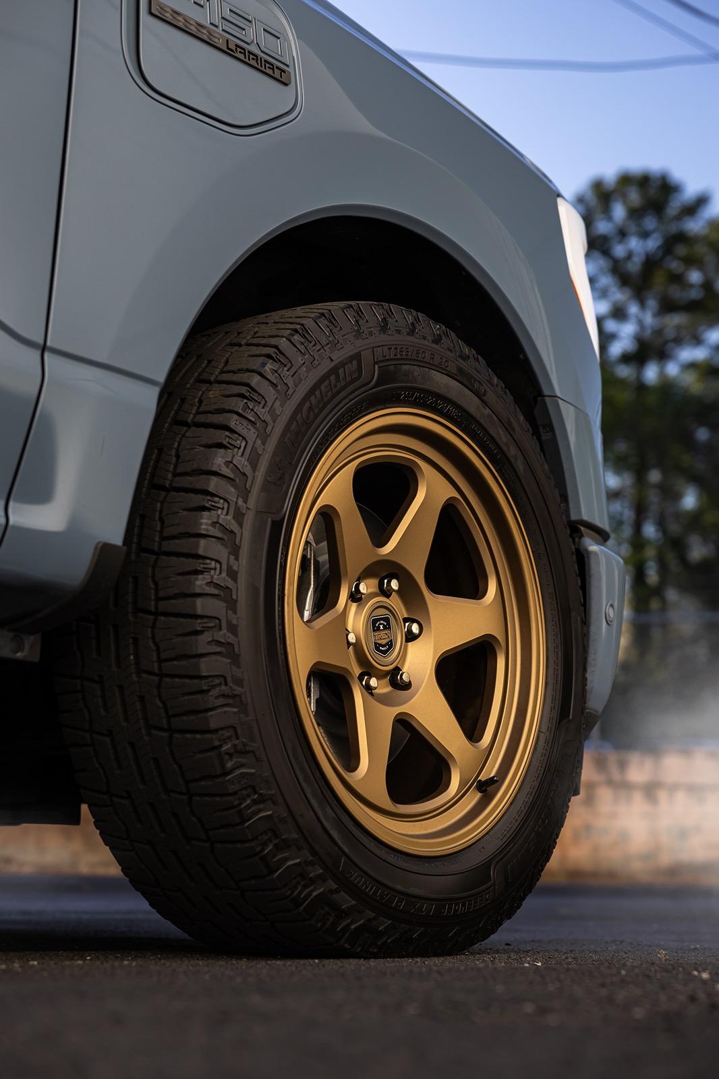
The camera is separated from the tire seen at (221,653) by 208 cm.
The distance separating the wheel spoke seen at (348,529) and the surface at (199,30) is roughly 65 cm.
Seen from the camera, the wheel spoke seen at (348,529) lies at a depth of 237 cm.
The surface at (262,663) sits 212 cm from the camera.
